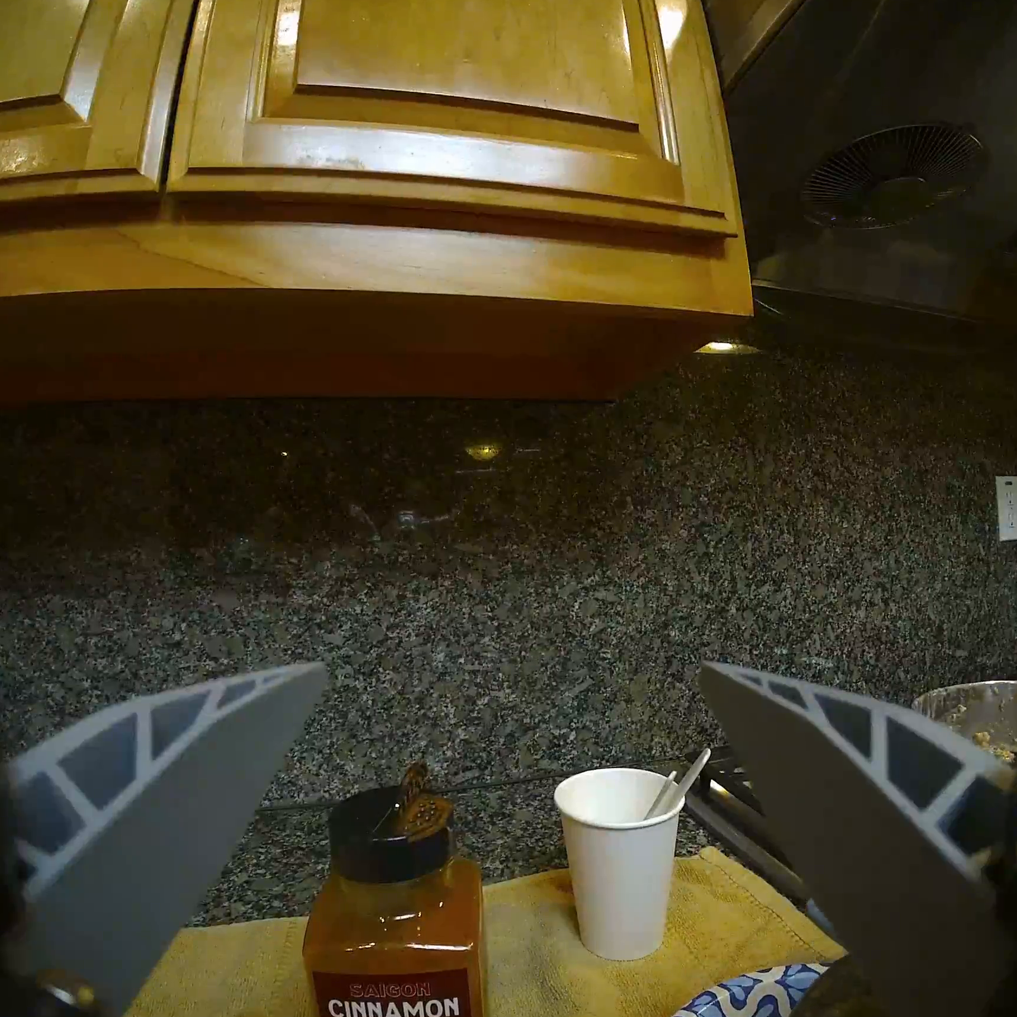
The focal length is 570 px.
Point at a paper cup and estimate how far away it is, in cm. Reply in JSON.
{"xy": [619, 850], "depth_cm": 34.2}
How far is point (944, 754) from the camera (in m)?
0.06
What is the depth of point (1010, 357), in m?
0.92
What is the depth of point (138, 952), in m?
0.07
